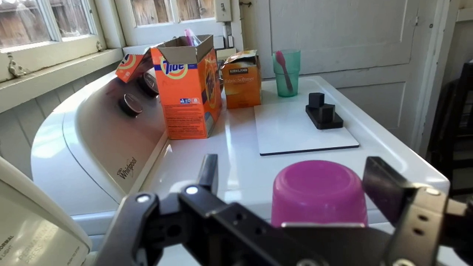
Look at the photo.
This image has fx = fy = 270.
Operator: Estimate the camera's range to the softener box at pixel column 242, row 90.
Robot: About 80.8 cm.
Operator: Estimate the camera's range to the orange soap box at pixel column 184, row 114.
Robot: About 63.5 cm.
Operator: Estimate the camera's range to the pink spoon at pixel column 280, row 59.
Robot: About 83.5 cm.
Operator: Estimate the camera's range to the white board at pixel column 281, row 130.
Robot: About 63.8 cm.
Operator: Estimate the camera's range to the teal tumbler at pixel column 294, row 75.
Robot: About 86.1 cm.
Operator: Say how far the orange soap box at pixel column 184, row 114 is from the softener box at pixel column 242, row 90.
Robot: About 23.6 cm.
